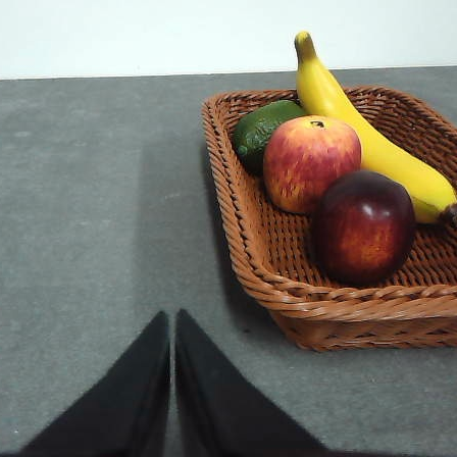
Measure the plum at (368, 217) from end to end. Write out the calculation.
Physical size ≈ 6.8 cm
Opposite edges: (337, 280), (388, 179)
Size in the image = √((388 - 337)² + (280 - 179)²) = 113 px
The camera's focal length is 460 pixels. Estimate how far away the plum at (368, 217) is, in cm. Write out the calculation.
Depth = focal length · physical size / size in the image = 460 · 6.8 / 113 = 27.7 cm
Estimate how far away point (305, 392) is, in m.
0.240
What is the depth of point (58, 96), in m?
0.641
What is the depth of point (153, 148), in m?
0.492
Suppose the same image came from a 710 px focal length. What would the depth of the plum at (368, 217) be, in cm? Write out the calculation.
Depth = focal length · physical size / size in the image = 710 · 6.8 / 113 = 42.7 cm
